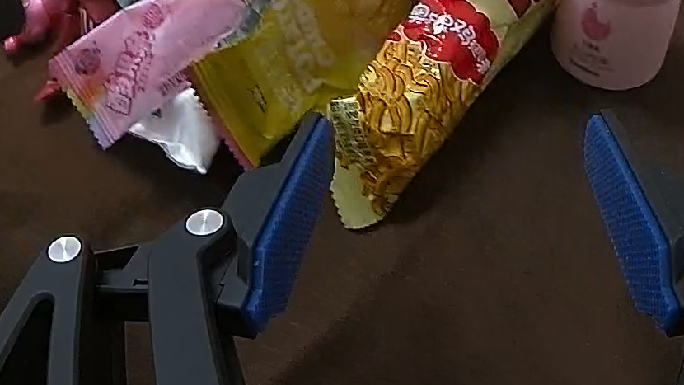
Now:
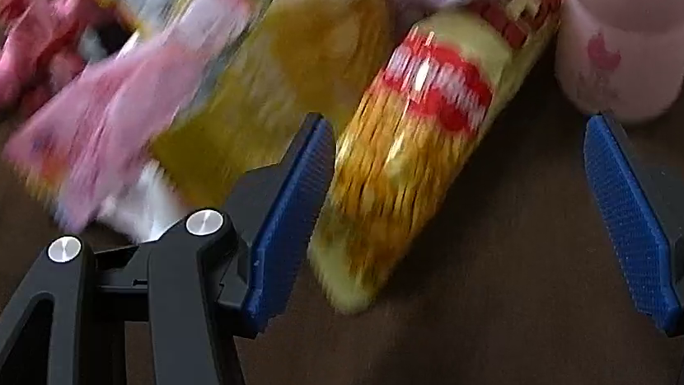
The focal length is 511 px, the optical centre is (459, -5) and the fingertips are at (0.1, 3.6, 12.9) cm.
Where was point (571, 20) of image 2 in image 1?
out of view
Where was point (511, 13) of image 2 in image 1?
out of view
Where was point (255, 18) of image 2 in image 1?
out of view
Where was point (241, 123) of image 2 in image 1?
[276, 56]
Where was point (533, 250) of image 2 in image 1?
[526, 190]
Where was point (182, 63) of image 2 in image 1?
[225, 2]
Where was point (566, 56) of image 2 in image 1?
[563, 27]
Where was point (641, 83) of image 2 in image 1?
[628, 53]
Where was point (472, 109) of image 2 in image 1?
[480, 60]
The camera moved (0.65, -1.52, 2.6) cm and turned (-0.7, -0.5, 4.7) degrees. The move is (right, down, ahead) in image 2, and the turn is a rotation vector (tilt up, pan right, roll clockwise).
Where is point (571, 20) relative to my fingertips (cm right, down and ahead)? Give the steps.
Same point in image 1: out of view, so can't triangulate
Depth by eye ≈ 16.7 cm
Right of the camera = (x - centre x) * depth / focal length = (571 - 459) * 16.7 / 511 = 3.7 cm
Down from the camera = (y - centre y) * depth / focal length = (20 - (-5)) * 16.7 / 511 = 0.8 cm
Offset = (right, down, depth) - fingertips = (3.7, 0.8, 16.7) - (0.1, 3.6, 12.9) = (3.6, -2.8, 3.8) cm
Would closing now pinch that exact spot? no
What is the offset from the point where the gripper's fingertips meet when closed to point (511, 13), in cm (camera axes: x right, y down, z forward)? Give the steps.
Same point in image 1: out of view, so can't triangulate
Depth by eye ≈ 16.5 cm
Right of the camera = (x - centre x) * depth / focal length = (511 - 459) * 16.5 / 511 = 1.7 cm
Down from the camera = (y - centre y) * depth / focal length = (13 - (-5)) * 16.5 / 511 = 0.6 cm
Offset = (right, down, depth) - fingertips = (1.7, 0.6, 16.5) - (0.1, 3.6, 12.9) = (1.6, -3.0, 3.6) cm
Would closing now pinch that exact spot? no
